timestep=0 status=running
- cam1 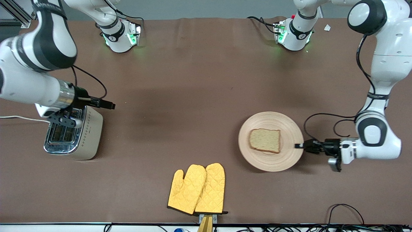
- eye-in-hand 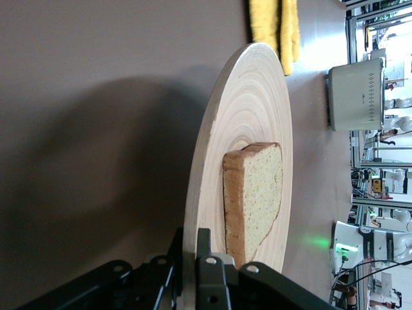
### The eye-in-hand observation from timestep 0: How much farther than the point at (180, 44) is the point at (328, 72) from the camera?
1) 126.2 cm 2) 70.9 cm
2) 70.9 cm

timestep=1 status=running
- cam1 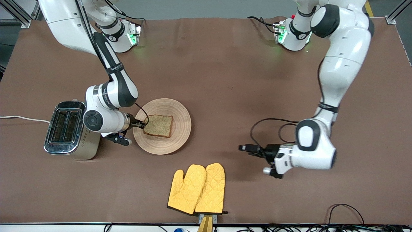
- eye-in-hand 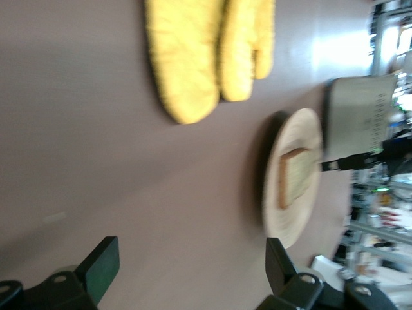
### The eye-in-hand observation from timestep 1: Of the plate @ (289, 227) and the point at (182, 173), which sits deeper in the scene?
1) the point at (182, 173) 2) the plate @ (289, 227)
2) the plate @ (289, 227)

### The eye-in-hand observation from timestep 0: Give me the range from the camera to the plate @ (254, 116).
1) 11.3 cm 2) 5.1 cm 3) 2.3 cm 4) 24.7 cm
4) 24.7 cm

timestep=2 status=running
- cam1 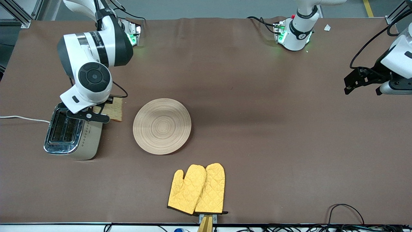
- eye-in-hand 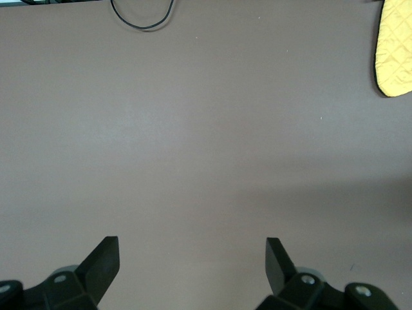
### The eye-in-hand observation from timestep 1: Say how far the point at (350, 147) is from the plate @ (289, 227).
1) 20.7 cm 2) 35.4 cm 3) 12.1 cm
2) 35.4 cm

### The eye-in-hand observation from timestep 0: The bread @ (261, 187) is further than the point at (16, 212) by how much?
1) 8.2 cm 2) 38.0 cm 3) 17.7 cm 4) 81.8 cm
1) 8.2 cm

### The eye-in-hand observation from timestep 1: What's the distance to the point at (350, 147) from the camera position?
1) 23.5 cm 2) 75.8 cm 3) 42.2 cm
2) 75.8 cm

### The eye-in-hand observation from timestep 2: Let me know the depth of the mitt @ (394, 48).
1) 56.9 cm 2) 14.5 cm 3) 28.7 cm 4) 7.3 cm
1) 56.9 cm

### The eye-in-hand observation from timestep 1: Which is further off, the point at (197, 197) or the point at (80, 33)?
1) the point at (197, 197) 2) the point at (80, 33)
1) the point at (197, 197)

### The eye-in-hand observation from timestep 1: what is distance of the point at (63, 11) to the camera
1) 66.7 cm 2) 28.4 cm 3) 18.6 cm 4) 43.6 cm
3) 18.6 cm

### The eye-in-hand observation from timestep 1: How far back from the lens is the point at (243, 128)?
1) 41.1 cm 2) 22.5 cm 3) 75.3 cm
1) 41.1 cm

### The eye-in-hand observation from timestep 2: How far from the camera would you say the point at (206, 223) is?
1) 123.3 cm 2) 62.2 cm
2) 62.2 cm

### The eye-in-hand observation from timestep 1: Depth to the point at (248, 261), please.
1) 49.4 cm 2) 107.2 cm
1) 49.4 cm

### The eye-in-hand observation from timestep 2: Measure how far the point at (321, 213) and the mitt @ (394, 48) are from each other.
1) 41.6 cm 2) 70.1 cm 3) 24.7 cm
1) 41.6 cm

